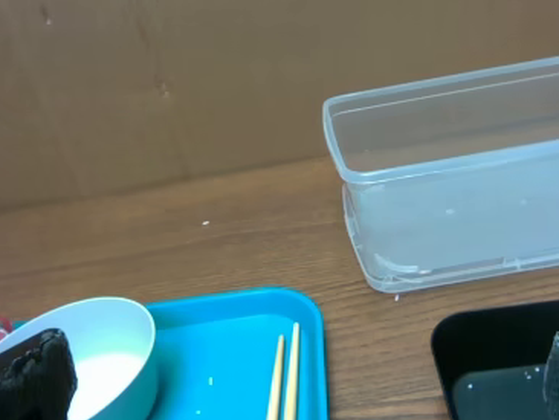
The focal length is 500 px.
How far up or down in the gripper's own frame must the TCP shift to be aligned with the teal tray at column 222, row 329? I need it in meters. down by 0.189
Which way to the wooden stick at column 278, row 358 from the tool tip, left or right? left
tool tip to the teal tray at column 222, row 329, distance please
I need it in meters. 0.296
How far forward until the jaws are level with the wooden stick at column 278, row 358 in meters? 0.178
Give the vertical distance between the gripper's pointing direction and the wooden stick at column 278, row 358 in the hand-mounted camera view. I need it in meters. down by 0.177
